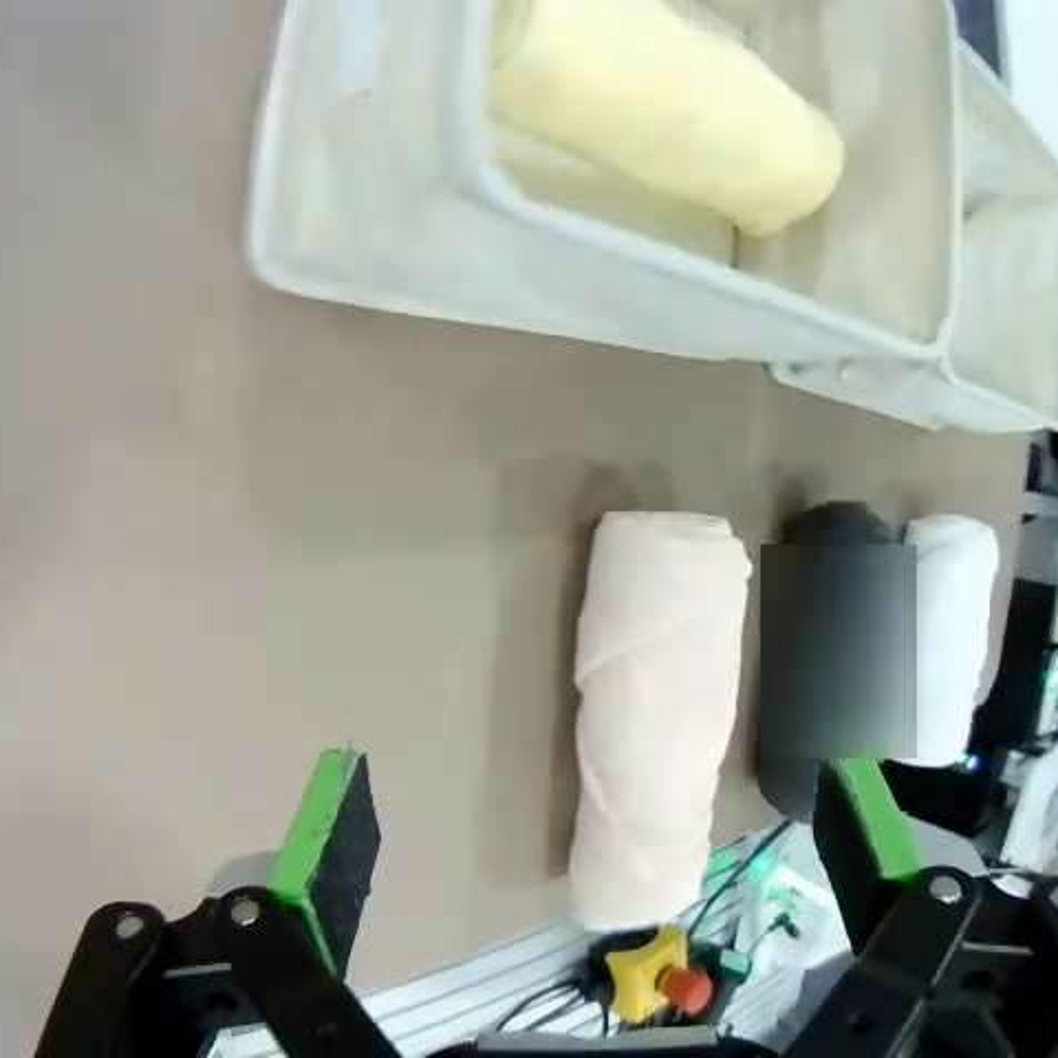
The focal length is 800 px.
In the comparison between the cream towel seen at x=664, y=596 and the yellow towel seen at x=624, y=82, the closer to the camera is the yellow towel.
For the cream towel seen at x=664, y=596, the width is 3.0 inches.
